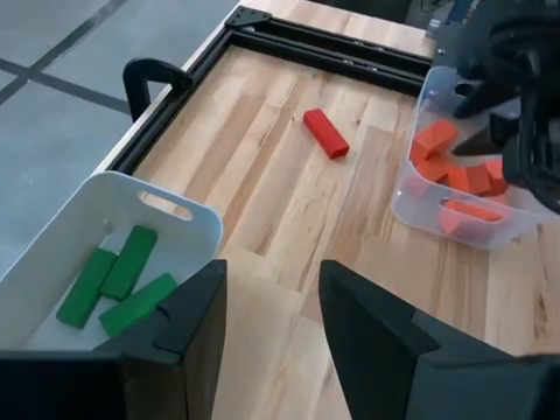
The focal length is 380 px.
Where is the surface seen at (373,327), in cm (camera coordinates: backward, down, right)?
(-7.5, 2.3, 1.8)

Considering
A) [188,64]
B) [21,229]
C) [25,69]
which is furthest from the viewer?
[25,69]

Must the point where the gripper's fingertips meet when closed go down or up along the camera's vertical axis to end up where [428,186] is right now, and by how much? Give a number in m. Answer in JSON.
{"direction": "up", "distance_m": 0.043}

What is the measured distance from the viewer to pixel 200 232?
35.3 cm

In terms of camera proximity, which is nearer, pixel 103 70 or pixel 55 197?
pixel 55 197

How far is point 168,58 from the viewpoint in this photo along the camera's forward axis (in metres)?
1.88

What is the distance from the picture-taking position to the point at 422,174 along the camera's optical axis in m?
0.46

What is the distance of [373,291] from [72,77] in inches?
80.75

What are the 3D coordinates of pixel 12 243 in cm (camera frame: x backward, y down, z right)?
(-123.8, 11.7, -94.2)

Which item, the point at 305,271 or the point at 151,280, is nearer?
the point at 151,280

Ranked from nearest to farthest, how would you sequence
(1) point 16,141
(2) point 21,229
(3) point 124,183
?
(3) point 124,183 < (2) point 21,229 < (1) point 16,141

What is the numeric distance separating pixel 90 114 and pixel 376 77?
1458 millimetres

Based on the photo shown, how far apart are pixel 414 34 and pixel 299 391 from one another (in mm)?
589

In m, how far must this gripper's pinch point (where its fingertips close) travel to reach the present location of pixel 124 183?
0.27

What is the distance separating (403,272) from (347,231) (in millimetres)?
71

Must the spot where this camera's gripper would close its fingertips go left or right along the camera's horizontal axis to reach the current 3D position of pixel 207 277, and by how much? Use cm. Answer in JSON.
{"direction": "left", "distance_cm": 1.7}

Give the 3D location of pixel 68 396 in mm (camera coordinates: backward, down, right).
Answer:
(-33, 17, -20)

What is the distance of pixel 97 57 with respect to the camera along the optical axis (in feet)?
6.03

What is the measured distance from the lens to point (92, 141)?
5.019ft

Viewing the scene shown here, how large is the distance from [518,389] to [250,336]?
0.32 metres

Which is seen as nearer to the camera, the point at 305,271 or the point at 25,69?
the point at 305,271

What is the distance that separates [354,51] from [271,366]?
18.85 inches

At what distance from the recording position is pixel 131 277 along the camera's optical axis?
349 mm

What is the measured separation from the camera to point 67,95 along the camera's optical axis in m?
1.67

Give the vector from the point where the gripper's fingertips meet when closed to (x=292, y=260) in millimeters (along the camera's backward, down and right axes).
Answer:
(-286, 33, 12)

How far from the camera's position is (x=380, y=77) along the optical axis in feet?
1.86

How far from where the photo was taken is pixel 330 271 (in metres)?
0.10
